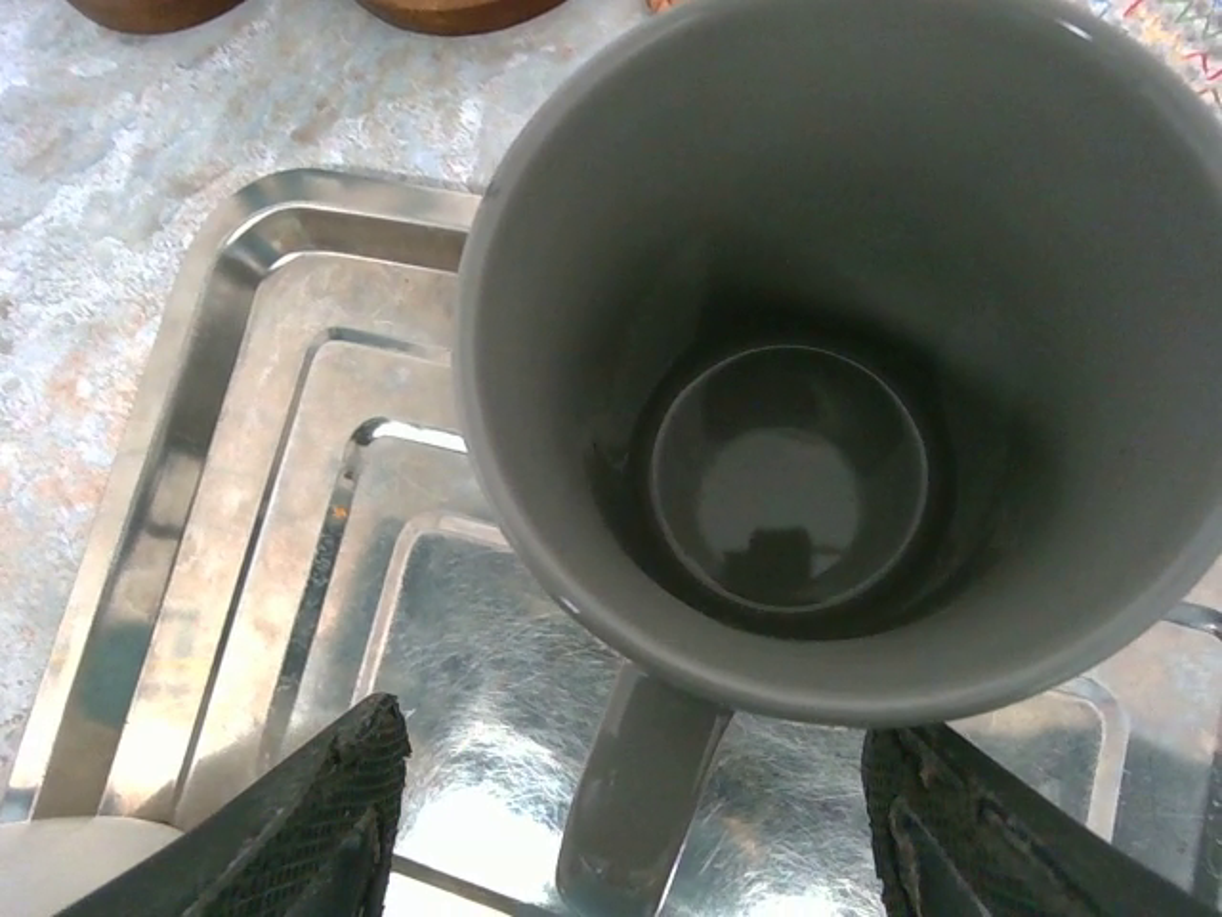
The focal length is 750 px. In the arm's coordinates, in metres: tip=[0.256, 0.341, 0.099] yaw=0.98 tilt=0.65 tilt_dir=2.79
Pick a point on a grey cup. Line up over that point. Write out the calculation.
Grey cup: pixel (802, 478)
Where the gripper would land: (698, 666)
Error right in the picture: about 0.026 m
Error up in the picture: about 0.044 m
Picture right, in the arm's axes = (cos(yaw), sin(yaw)) = (cos(0.98), sin(0.98)) = (0.557, 0.830)
Picture up, in the arm's axes = (-sin(yaw), cos(yaw)) = (-0.830, 0.557)
Move = error right * picture right + error up * picture up = 0.026 * (0.557, 0.830) + 0.044 * (-0.830, 0.557) = (-0.022, 0.046) m
New position = tip + move = (0.256, 0.341) + (-0.022, 0.046) = (0.234, 0.387) m
Distance to move = sqrt((-0.022)^2 + 0.046^2) = 0.051 m
Already lined up (within 0.02 m)? 0.051 >= 0.02, so no
